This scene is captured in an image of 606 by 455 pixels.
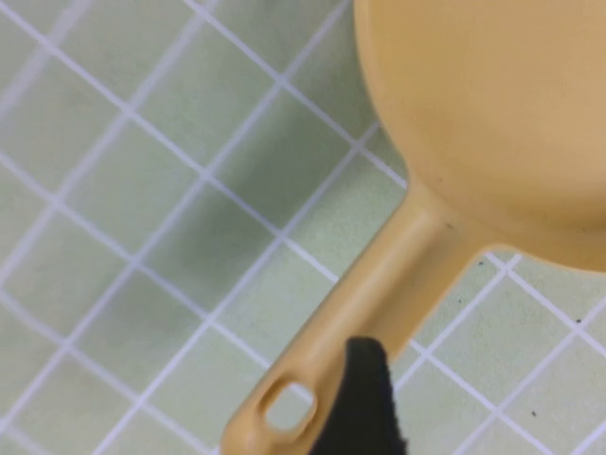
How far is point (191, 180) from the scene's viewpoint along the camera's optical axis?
259mm

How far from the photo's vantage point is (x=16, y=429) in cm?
28.2

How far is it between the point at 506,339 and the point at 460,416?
4.1 cm

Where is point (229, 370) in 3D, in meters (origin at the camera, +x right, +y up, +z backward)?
(-0.033, -0.061, -0.272)

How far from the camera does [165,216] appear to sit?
262mm

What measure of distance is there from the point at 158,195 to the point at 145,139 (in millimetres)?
25

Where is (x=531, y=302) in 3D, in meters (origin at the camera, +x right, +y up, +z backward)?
(0.103, -0.028, -0.257)

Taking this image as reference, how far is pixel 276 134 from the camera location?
25.3cm

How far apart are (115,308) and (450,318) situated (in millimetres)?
154

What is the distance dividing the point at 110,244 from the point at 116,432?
93 mm

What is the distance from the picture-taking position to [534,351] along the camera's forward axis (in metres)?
0.260

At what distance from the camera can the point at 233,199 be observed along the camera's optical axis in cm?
25.8

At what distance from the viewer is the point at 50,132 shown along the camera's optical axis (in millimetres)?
259

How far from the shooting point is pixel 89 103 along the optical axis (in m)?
0.256

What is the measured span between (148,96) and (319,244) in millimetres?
100

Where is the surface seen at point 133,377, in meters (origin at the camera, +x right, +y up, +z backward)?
(-0.079, -0.066, -0.275)

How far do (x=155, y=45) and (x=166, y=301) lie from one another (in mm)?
114

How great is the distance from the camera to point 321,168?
9.98 inches
